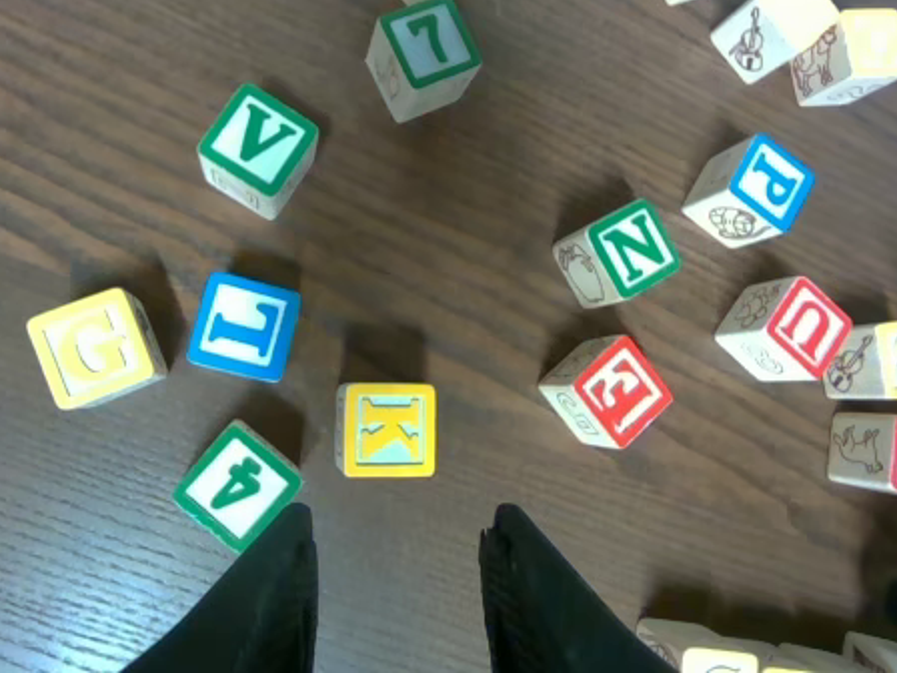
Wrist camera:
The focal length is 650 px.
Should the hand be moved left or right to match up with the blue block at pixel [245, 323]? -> Left.
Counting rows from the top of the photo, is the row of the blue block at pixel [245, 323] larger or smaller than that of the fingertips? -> Smaller.
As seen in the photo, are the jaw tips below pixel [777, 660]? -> No.
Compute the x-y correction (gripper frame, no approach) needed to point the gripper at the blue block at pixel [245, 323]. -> 47 mm to the left, 22 mm down.
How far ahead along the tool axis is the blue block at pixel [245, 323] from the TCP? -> 114 mm.
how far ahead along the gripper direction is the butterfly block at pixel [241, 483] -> 87 mm.
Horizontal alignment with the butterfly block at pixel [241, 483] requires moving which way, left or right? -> Left.
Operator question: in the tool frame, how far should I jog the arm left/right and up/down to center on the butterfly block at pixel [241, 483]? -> 47 mm to the left, 65 mm down.
